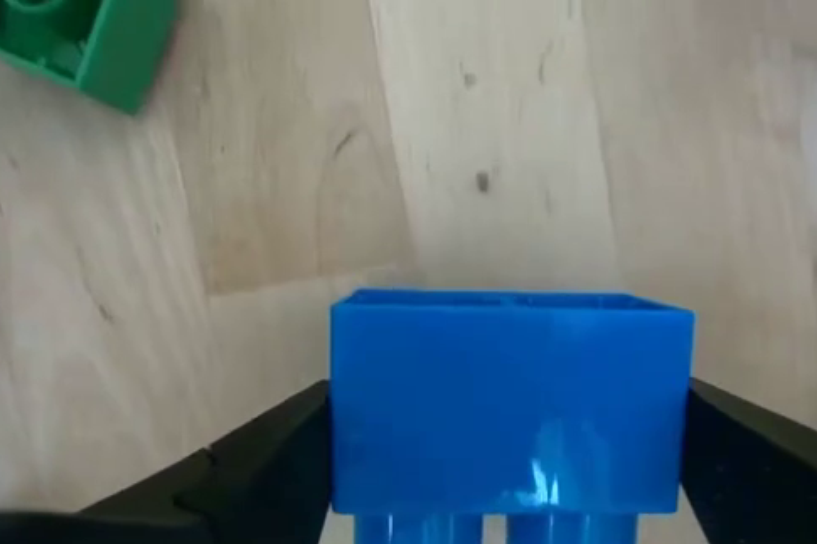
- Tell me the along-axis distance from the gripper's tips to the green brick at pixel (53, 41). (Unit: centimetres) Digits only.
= 1.5
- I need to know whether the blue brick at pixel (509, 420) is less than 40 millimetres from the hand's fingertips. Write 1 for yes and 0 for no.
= 1
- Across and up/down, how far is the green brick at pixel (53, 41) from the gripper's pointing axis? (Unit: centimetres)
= left 8.4 and up 6.7
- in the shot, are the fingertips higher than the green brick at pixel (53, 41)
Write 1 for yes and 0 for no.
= 0
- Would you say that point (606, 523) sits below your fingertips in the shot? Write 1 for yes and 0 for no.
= 1
